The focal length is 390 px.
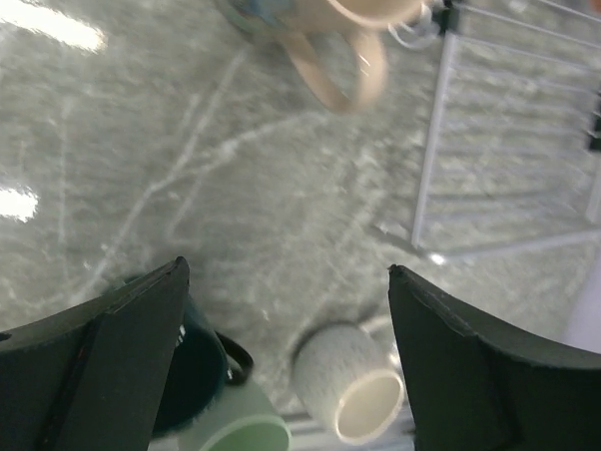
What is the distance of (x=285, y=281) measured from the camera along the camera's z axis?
37.4cm

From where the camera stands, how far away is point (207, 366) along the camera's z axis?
27.6 centimetres

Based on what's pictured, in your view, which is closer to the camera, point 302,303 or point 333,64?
point 333,64

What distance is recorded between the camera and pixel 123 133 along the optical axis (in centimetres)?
27.0

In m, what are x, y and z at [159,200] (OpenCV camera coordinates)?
(-0.107, -0.019, 0.295)

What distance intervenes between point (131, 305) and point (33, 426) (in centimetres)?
3.7

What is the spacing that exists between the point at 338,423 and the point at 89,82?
34.1 cm

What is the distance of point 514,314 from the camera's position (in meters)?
0.61

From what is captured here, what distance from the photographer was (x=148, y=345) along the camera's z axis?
0.370 ft

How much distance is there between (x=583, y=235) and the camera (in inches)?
25.06

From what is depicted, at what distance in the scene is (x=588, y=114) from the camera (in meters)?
0.54

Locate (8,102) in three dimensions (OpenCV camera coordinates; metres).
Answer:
(-0.177, -0.075, 0.235)

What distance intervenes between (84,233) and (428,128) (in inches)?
13.01

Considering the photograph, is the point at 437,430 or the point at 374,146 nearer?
the point at 437,430

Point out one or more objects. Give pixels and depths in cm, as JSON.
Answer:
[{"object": "cream mug", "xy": [324, 3], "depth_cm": 17.2}]

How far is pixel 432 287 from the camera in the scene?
117mm

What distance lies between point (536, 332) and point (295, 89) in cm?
60.8

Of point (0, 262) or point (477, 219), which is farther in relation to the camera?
point (477, 219)
